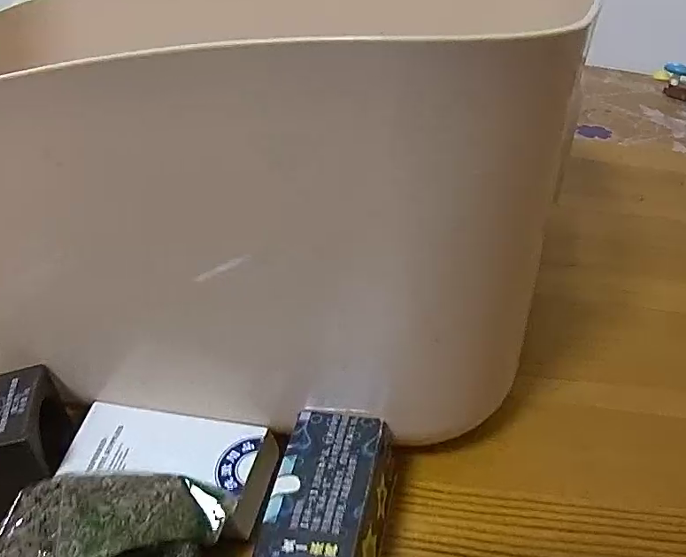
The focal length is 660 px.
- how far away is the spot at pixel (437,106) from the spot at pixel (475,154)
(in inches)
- Around 0.5 inches, point to point.
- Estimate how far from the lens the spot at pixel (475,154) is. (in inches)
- 4.9 inches, roughly.
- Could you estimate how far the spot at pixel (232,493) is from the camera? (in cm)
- 16.2 centimeters from the camera.
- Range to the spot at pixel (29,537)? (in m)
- 0.143 meters or so.
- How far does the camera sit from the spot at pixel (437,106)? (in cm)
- Close to 11.6 centimeters.
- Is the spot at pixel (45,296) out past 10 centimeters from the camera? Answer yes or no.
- yes
